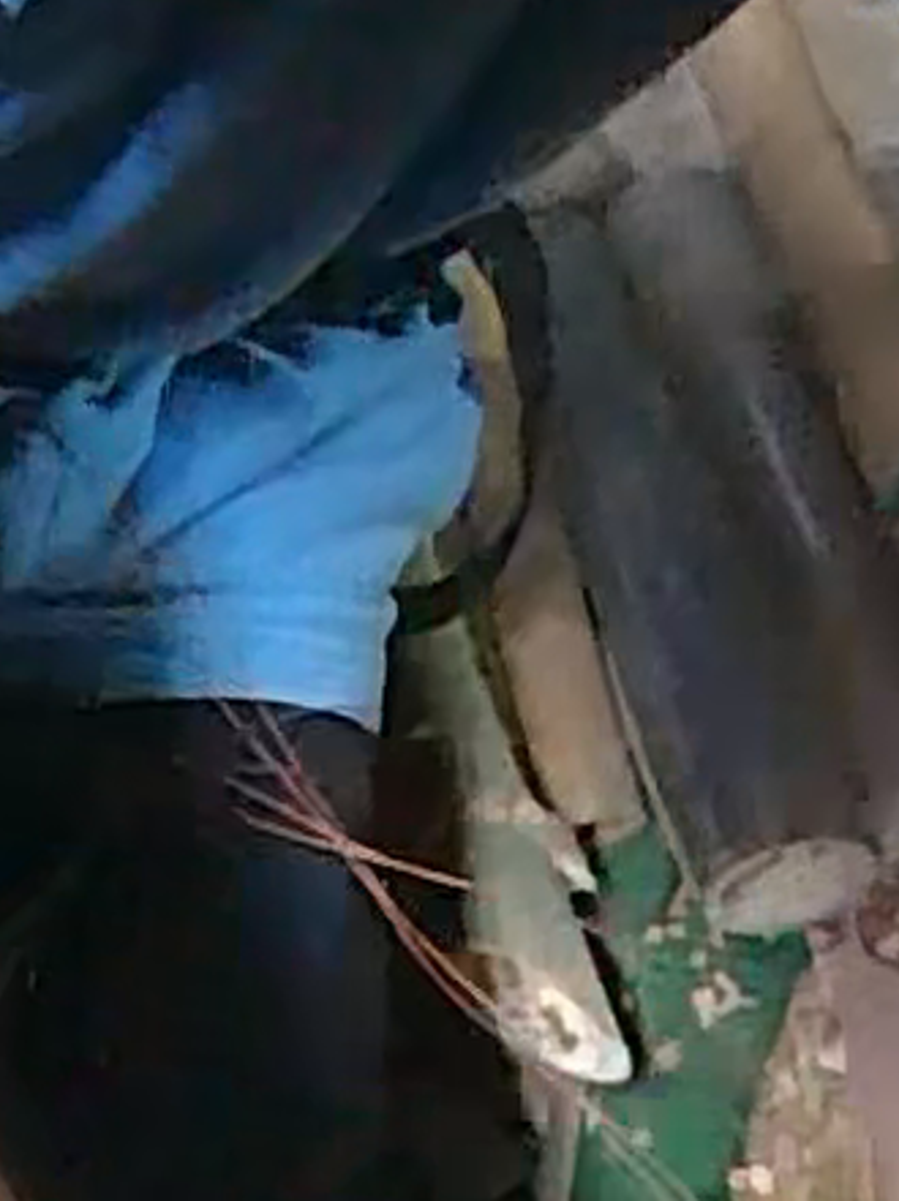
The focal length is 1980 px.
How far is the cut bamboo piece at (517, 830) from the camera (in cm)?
72.0
